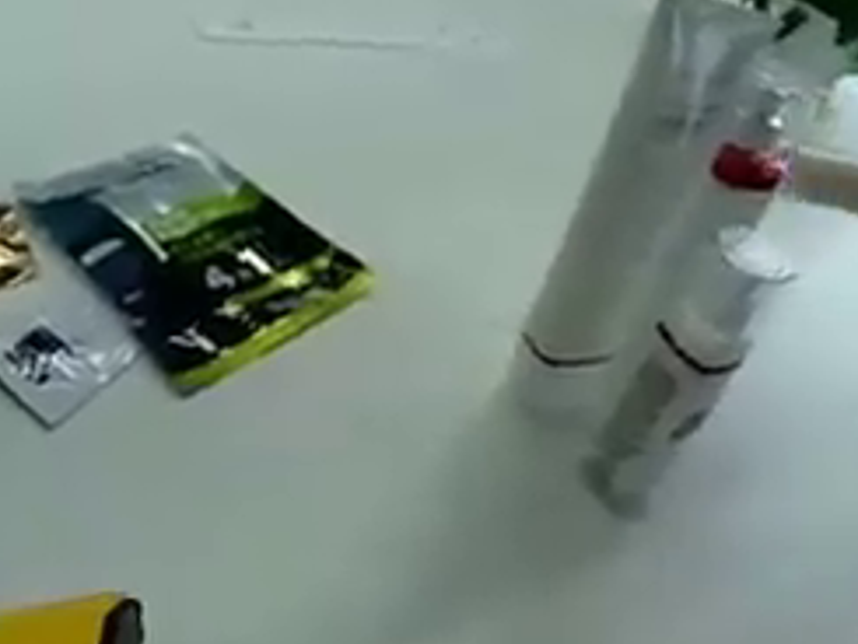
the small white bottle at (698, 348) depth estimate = 24.4 cm.
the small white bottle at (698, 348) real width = 3.3 cm.
